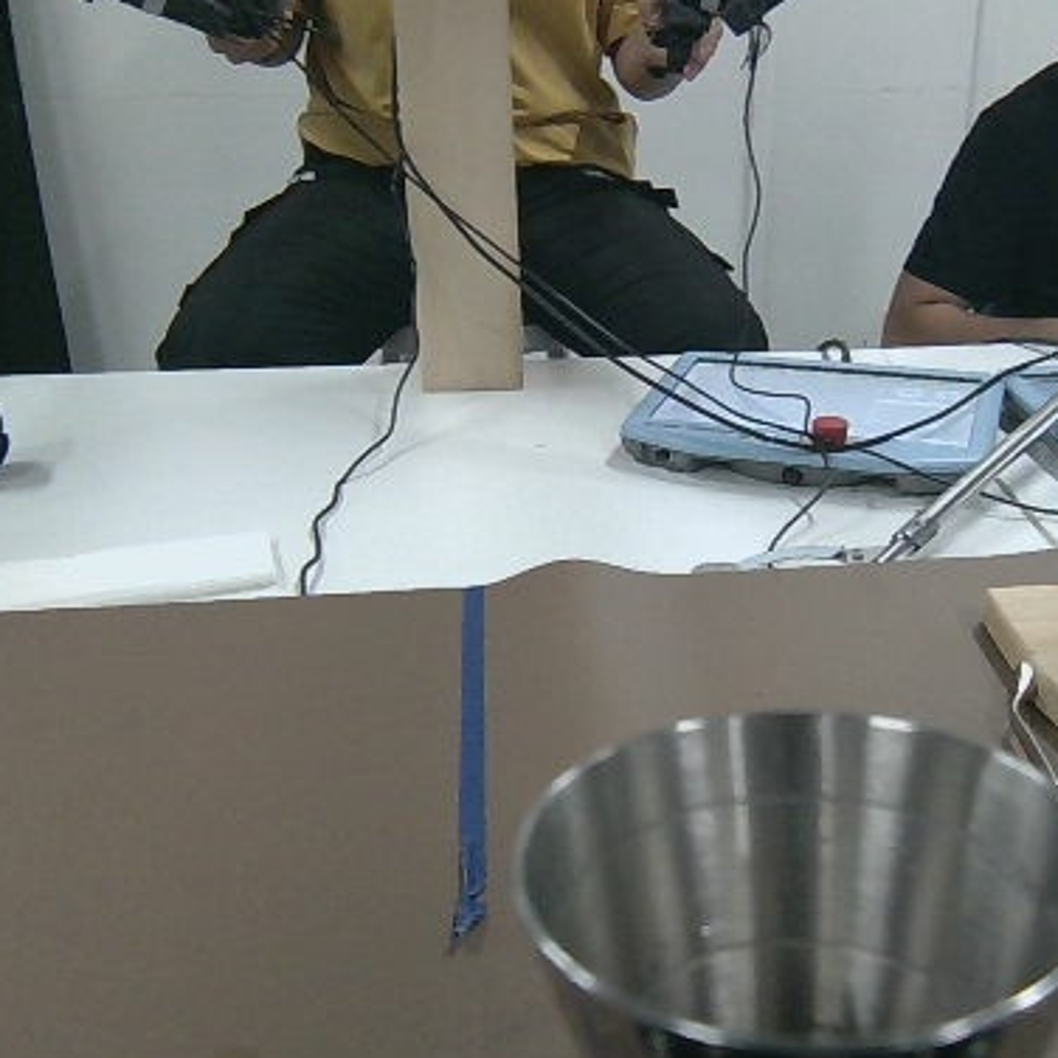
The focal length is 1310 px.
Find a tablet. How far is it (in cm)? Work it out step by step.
Pixel: (733, 412)
Opposite edges: (636, 405), (995, 438)
Span in pixels = √((995 - 636)² + (438 - 405)²) = 361 px
True span ≈ 29.6 cm
Depth = focal length · true span / span in pixels = 1310 · 29.6 / 361 = 107.4 cm
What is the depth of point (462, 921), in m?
0.43
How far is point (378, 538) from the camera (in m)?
0.94
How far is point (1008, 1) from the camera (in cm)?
243.5
